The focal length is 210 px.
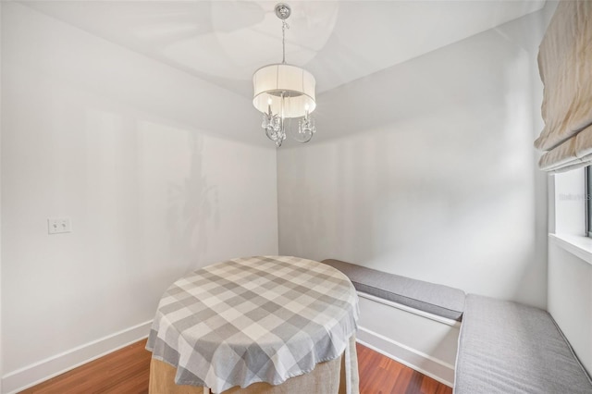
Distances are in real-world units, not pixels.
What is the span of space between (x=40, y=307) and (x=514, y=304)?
332cm

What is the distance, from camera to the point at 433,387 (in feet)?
4.75

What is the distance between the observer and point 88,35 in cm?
160

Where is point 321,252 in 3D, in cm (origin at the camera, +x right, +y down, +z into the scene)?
(32, 70, 265)

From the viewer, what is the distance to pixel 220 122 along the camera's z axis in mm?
2459

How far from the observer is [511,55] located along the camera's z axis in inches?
59.1

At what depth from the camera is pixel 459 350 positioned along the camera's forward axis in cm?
109

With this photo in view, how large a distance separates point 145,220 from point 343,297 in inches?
73.0

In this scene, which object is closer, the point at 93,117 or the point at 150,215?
the point at 93,117

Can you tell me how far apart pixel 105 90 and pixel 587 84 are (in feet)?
9.28

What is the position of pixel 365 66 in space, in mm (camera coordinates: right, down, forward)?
(677, -1268, 2016)

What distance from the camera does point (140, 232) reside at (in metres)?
1.88

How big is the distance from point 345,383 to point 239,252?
1894 millimetres

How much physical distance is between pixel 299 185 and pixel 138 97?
6.28 ft

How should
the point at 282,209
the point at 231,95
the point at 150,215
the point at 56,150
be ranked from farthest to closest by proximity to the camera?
the point at 282,209 > the point at 231,95 > the point at 150,215 > the point at 56,150

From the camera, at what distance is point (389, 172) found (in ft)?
6.79

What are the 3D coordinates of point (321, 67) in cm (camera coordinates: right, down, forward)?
(25, -127, 205)

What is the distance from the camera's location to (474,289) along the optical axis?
165 centimetres

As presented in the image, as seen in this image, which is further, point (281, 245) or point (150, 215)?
point (281, 245)

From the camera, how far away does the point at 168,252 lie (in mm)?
2066

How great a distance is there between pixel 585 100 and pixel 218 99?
268 centimetres

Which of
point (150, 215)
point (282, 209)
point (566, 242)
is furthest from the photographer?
point (282, 209)

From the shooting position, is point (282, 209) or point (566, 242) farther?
point (282, 209)
